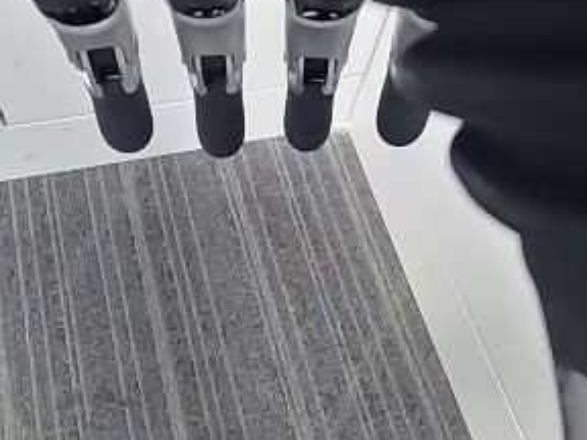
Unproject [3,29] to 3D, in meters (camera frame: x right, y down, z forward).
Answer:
(-0.223, -0.147, 0.469)

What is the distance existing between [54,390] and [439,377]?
364 millimetres

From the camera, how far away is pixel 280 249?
654 mm

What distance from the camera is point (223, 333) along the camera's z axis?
61.2 centimetres

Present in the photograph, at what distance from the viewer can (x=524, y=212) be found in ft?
0.217

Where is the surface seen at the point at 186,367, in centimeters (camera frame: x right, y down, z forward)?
(-10.1, 13.9, 59.4)

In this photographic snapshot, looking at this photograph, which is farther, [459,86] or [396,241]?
[396,241]

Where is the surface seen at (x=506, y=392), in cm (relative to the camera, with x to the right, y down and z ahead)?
(20.7, 16.6, 61.0)

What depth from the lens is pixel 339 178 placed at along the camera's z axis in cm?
69.9

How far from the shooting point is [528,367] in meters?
0.566

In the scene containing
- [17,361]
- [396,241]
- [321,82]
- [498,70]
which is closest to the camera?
[498,70]

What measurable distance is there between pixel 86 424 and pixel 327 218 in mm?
309

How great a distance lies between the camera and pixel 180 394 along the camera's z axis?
58.4 cm

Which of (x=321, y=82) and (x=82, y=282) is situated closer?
(x=321, y=82)

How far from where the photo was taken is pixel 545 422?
0.562 meters

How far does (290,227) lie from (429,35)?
60.2 cm

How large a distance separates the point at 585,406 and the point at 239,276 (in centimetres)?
56.8

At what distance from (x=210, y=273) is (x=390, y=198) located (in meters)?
0.216

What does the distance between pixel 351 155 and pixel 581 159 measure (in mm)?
658

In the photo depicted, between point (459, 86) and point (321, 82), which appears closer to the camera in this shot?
point (459, 86)

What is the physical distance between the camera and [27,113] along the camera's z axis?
571 mm

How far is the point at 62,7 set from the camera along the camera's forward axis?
117mm

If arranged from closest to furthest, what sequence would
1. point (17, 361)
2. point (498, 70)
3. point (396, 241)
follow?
point (498, 70) < point (17, 361) < point (396, 241)
